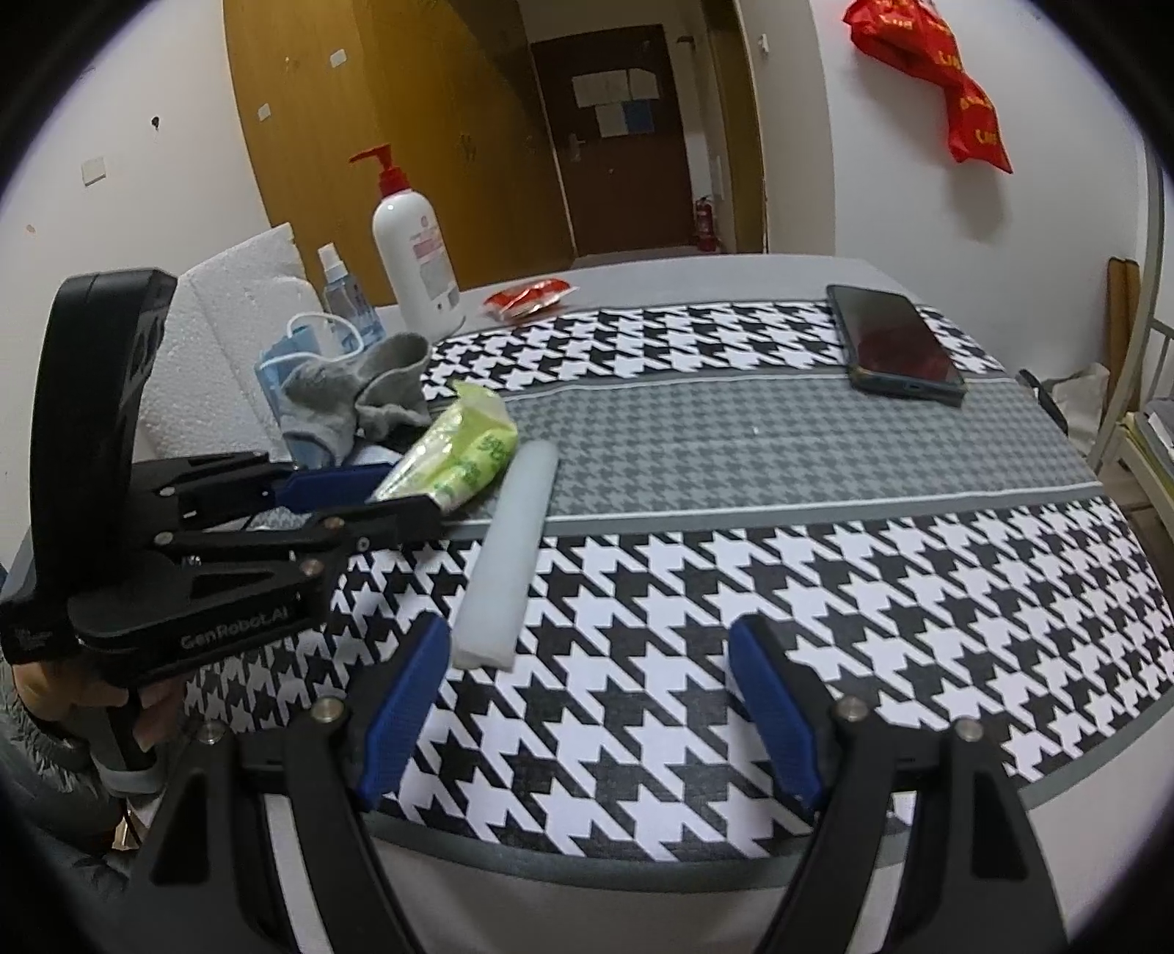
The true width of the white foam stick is 0.021m.
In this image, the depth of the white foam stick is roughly 0.144m.
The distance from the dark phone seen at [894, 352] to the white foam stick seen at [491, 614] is 0.266m.
